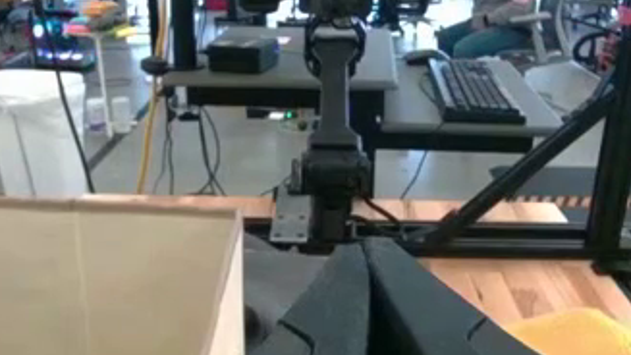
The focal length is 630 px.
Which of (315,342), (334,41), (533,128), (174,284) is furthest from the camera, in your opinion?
(533,128)

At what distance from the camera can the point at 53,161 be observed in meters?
2.762

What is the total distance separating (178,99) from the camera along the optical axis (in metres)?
1.335

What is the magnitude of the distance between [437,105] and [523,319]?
26.62 inches

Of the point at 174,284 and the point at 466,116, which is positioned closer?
the point at 174,284

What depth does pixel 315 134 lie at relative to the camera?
0.823 metres

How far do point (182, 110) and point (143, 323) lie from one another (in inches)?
34.40

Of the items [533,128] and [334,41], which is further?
[533,128]

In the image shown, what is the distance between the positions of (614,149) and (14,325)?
2.282 ft

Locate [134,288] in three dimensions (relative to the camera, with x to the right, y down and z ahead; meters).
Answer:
(-0.154, 0.094, 0.531)

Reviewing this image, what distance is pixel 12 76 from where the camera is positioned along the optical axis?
2.833 meters

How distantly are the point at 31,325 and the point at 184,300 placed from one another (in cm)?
14.0

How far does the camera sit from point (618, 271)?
855 mm

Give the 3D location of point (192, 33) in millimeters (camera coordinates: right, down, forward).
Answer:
(-241, -280, 1207)

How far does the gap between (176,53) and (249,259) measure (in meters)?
0.625

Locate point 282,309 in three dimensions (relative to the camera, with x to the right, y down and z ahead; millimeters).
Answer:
(-34, 136, 649)

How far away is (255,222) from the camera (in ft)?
3.011

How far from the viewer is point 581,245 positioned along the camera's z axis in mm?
864

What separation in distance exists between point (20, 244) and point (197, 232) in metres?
0.151

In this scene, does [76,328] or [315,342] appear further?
[76,328]

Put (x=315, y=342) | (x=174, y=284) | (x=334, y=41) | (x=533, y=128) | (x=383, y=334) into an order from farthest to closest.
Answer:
(x=533, y=128) → (x=334, y=41) → (x=174, y=284) → (x=383, y=334) → (x=315, y=342)

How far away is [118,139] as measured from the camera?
363.0 cm

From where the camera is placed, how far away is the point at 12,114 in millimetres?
2680
